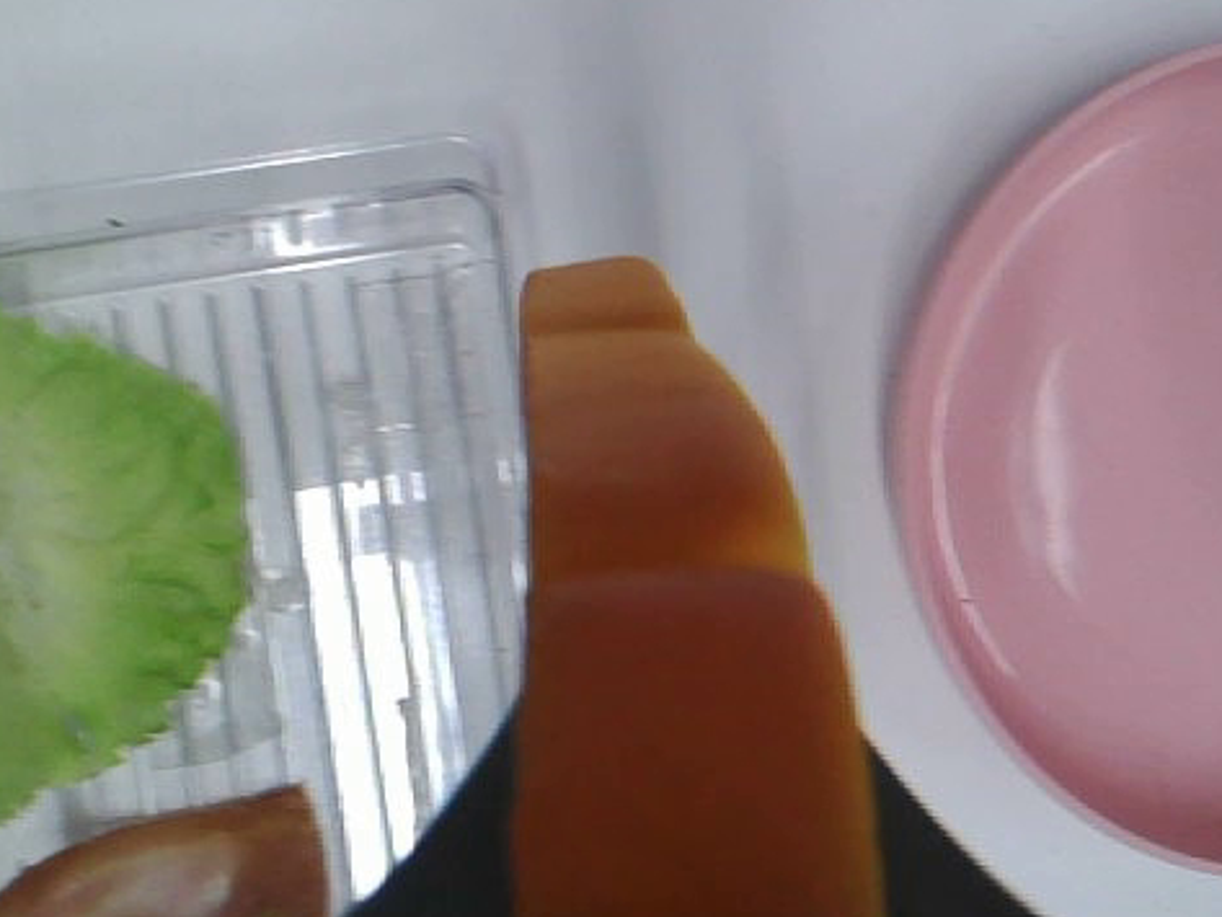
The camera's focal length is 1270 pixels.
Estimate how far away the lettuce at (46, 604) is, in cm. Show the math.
Real size ≈ 10.6 cm
Opposite edges: (46, 331), (46, 786)
Size in the image = 786 - 331 = 455 px
Distance from the camera = focal length * real size / size in the image = 1270 * 10.6 / 455 = 29.6 cm
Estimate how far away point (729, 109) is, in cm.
32.6
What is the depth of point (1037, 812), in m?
0.344
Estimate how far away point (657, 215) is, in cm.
32.5
